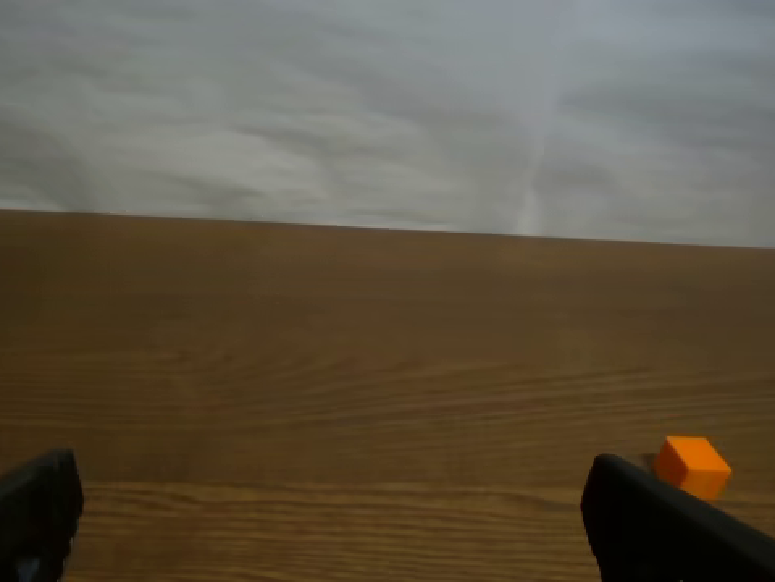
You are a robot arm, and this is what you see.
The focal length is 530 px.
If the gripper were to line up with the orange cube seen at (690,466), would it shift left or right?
Right for the orange cube seen at (690,466).
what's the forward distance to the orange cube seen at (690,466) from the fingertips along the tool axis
Still 16.8 centimeters.
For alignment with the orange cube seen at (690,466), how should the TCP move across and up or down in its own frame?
Shift 20.2 centimeters to the right and 15.2 centimeters down.
